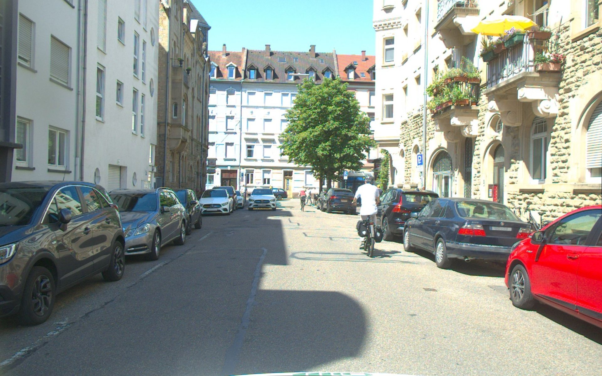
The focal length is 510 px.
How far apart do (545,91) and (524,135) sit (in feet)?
7.38

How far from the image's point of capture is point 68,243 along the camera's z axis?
6371 mm

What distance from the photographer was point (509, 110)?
1586 centimetres

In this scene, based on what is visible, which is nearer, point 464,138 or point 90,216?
point 90,216

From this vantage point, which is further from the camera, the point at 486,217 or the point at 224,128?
the point at 224,128

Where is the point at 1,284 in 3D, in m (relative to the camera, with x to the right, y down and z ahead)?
(-3.07, 0.96, 5.12)

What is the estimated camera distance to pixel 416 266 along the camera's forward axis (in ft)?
34.3

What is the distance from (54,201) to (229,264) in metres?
4.06

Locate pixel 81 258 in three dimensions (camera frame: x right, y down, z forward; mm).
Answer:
(-2934, 916, 6628)

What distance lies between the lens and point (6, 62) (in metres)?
13.4

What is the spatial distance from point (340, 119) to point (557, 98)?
102 ft

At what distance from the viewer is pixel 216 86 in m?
71.0

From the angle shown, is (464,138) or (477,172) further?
(464,138)

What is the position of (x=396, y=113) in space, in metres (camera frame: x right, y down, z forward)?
(5.75, -4.31, 32.16)

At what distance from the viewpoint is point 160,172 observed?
3360 cm

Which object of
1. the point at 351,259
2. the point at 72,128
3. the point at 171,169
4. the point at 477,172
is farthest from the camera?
the point at 171,169

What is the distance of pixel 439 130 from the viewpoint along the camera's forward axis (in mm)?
21676

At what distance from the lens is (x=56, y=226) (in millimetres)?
6299

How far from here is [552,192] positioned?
14.0 meters

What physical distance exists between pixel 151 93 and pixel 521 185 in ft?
69.1

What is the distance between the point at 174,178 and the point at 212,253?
85.4 feet

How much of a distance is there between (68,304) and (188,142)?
31.1m

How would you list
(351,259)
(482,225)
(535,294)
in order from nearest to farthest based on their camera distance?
(535,294)
(482,225)
(351,259)
